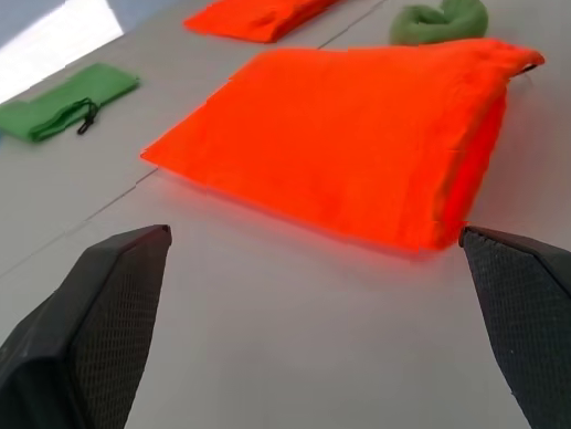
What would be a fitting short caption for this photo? Gripper above fabric items on a table
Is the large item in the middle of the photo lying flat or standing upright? It is lying flat on the surface.
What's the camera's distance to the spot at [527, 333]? 0.079 metres
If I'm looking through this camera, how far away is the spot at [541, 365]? 0.075 metres
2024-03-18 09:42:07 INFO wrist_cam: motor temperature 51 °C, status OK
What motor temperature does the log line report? 51 °C
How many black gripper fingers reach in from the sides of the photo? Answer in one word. Two
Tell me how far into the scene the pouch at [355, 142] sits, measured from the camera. 0.211 metres
